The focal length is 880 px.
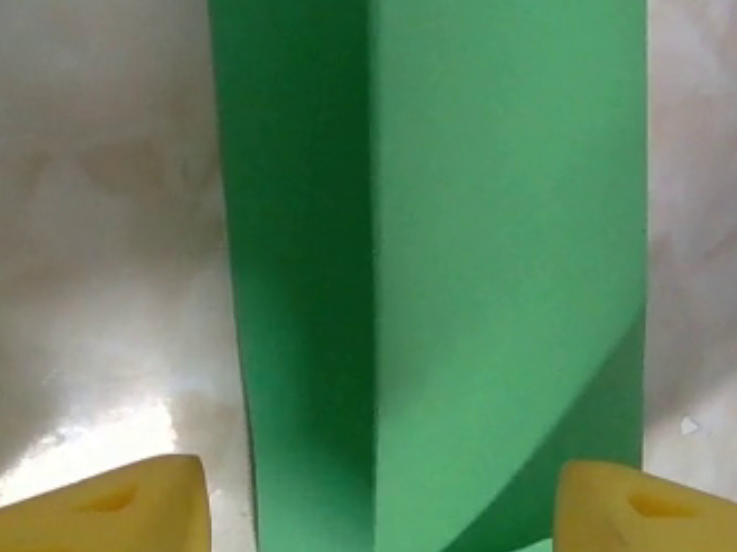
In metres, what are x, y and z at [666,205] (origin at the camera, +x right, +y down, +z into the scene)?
(0.066, -0.016, 0.192)

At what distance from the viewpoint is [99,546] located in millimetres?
74

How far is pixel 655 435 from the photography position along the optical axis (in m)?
0.213

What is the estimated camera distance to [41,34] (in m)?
0.091

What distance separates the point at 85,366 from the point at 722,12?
157 mm

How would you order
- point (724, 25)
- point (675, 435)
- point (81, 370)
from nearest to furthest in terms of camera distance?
point (81, 370) < point (724, 25) < point (675, 435)

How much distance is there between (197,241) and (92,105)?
0.073 feet

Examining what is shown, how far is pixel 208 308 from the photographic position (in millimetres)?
115

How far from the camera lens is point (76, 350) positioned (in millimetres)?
104

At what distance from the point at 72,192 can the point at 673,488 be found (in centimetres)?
7.0

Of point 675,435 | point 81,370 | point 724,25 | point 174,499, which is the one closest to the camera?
point 174,499

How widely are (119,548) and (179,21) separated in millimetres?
59

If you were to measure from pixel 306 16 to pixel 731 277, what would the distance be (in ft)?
0.534

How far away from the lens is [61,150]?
3.78 inches

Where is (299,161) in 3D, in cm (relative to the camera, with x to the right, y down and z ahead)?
(-0.8, -1.4, 10.4)

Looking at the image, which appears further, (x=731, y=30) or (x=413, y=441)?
(x=731, y=30)

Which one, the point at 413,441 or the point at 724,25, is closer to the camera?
the point at 413,441

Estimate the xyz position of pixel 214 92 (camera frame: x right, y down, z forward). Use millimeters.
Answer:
(-19, -23, 107)

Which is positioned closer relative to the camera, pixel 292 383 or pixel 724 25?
pixel 292 383

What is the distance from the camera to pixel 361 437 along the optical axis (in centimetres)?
11.1

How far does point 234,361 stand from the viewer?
120 mm

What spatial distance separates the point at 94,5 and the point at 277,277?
3.9cm

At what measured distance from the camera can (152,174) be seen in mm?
104
